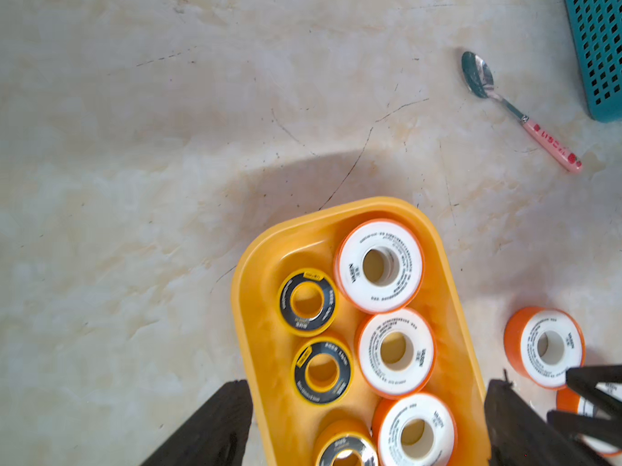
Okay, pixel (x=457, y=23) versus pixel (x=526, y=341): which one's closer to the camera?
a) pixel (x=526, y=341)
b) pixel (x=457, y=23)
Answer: a
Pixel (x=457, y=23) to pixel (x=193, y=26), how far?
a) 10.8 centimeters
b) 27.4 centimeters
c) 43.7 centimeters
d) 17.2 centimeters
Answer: b
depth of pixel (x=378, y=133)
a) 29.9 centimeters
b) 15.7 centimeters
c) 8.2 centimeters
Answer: a
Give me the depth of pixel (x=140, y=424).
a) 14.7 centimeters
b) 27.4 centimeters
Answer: b
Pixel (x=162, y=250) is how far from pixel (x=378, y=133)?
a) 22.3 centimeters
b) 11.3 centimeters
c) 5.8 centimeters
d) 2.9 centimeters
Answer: a
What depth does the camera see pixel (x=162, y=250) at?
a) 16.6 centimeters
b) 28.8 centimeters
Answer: b
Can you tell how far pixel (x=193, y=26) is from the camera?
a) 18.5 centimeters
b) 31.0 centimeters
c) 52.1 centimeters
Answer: b
